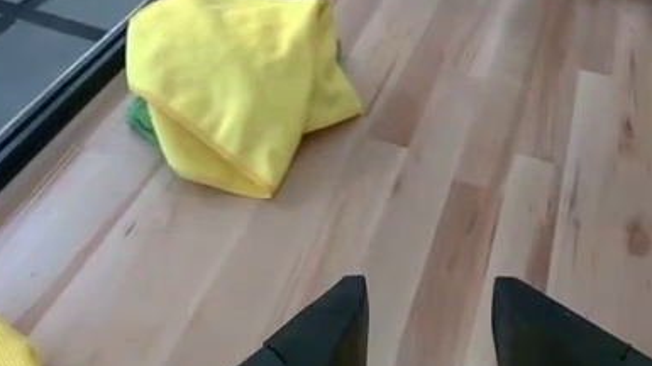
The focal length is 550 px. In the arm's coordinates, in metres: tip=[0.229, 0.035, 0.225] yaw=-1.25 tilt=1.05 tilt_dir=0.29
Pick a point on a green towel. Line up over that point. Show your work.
Green towel: pixel (139, 121)
Where the gripper would land: below the picture
Error right in the picture ~ -0.194 m
Error up in the picture ~ 0.274 m
Picture right, in the arm's axes = (cos(yaw), sin(yaw)) = (cos(-1.25), sin(-1.25)) = (0.315, -0.949)
Picture up, in the arm's axes = (-sin(yaw), cos(yaw)) = (0.949, 0.315)
Move = error right * picture right + error up * picture up = -0.194 * (0.315, -0.949) + 0.274 * (0.949, 0.315) = (0.199, 0.270) m
Goal = tip + move = (0.229, 0.035) + (0.199, 0.270) = (0.428, 0.305) m
Distance to move = sqrt(0.199**2 + 0.270**2) = 0.335 m
Already lined up (within 0.02 m)? 0.335 >= 0.02, so no
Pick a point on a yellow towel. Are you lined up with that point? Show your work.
Yellow towel: pixel (237, 78)
Where the gripper would land: below the picture
Error right in the picture ~ -0.115 m
Error up in the picture ~ 0.287 m
Picture right, in the arm's axes = (cos(yaw), sin(yaw)) = (cos(-1.25), sin(-1.25)) = (0.315, -0.949)
Picture up, in the arm's axes = (-sin(yaw), cos(yaw)) = (0.949, 0.315)
Move = error right * picture right + error up * picture up = -0.115 * (0.315, -0.949) + 0.287 * (0.949, 0.315) = (0.236, 0.200) m
Goal = tip + move = (0.229, 0.035) + (0.236, 0.200) = (0.465, 0.235) m
Distance to move = sqrt(0.236**2 + 0.200**2) = 0.309 m
Lined up (within 0.02 m)? 0.309 >= 0.02, so no
